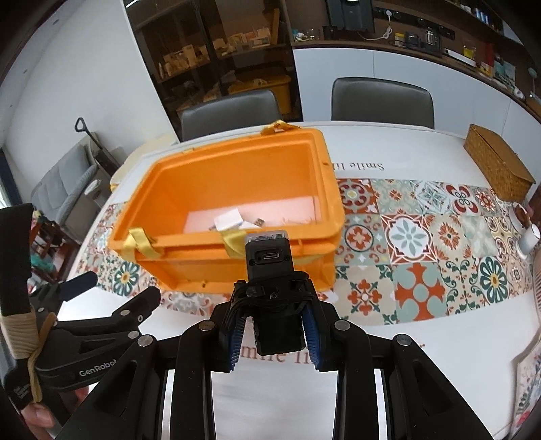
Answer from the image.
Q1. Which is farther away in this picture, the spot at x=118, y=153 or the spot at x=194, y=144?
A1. The spot at x=118, y=153

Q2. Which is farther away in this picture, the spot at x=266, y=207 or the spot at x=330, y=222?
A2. The spot at x=266, y=207

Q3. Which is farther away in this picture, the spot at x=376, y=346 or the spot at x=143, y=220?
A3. The spot at x=143, y=220

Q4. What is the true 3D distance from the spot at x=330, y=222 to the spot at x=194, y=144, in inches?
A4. 26.0 inches

